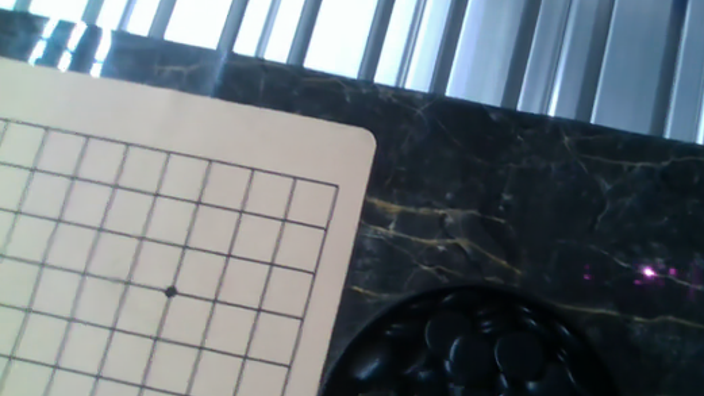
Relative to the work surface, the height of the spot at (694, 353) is 0.000 meters.
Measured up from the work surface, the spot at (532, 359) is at 0.045 meters.
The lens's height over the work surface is 0.310 meters.
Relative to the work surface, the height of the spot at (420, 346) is 0.042 meters.
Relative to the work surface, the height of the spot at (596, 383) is 0.052 meters.
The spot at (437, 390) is 0.037 meters above the work surface.
